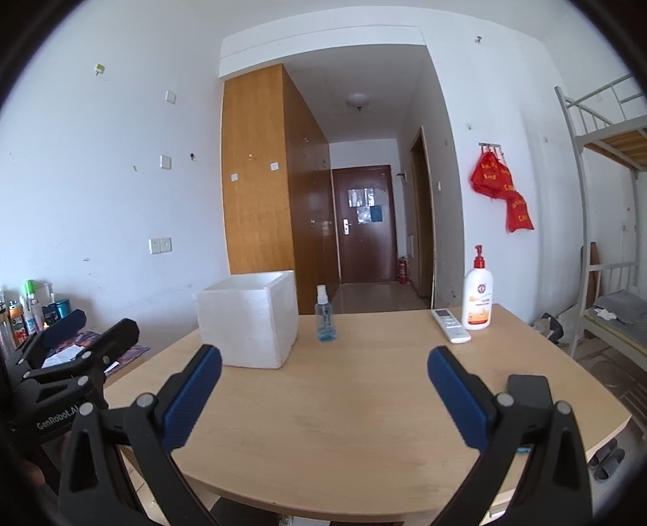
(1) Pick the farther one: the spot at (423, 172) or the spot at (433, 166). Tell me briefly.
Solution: The spot at (423, 172) sits farther back.
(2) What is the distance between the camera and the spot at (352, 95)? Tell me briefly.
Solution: 7.5 ft or so.
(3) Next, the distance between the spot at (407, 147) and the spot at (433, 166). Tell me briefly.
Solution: About 3.9 ft apart.
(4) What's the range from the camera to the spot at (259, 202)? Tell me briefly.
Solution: About 6.0 ft.
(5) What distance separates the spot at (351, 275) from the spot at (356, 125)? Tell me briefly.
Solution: Straight line: 8.3 ft.
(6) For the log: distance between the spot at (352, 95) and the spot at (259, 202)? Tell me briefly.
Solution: That's roughly 5.7 ft.
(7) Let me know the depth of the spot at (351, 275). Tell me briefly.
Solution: The spot at (351, 275) sits about 14.3 ft away.
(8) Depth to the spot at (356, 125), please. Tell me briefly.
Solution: About 10.5 ft from the camera.
